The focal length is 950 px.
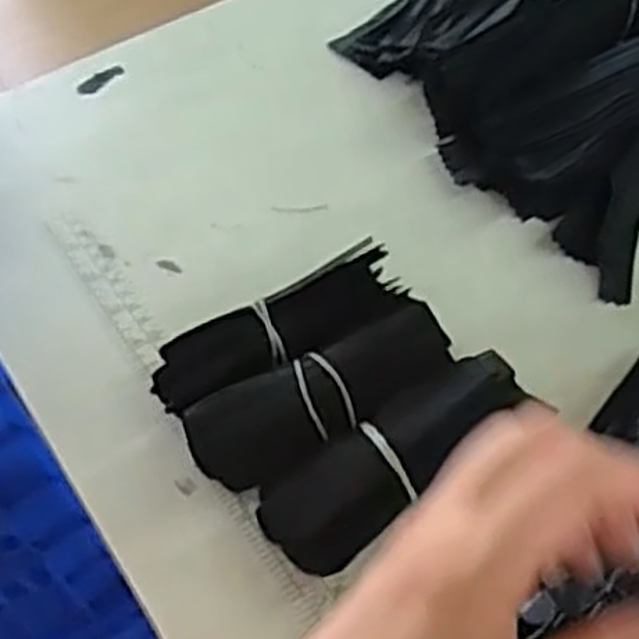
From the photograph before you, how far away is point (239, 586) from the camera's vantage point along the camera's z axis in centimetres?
39.7

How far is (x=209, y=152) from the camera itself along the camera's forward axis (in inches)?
22.03

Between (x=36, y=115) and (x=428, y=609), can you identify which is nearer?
(x=428, y=609)

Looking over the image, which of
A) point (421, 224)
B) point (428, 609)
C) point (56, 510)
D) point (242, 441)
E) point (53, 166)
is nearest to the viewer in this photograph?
point (428, 609)

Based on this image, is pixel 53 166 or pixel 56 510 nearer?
pixel 53 166

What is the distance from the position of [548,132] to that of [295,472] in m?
0.22

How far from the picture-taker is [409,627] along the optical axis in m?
0.24

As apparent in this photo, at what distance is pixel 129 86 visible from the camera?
610mm

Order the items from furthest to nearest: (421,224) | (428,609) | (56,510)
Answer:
(56,510) > (421,224) > (428,609)

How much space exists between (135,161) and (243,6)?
0.494 ft

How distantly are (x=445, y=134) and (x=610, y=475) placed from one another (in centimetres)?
31.1

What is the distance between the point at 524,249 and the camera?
487 mm

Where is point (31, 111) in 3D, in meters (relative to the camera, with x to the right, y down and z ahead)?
(-0.166, -0.122, 0.594)

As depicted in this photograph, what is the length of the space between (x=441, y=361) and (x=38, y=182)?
0.901ft

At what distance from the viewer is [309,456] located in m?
0.40

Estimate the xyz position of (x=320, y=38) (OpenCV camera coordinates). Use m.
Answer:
(0.002, -0.177, 0.609)

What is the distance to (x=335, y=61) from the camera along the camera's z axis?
59.5 centimetres

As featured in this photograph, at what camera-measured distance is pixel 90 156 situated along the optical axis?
57.2 cm

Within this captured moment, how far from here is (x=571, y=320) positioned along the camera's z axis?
45.5 centimetres

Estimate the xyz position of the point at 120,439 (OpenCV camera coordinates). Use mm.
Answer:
(-89, 55, 448)

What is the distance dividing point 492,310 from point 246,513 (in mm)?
157

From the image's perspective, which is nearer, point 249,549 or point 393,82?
point 249,549

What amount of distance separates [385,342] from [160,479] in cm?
11.6
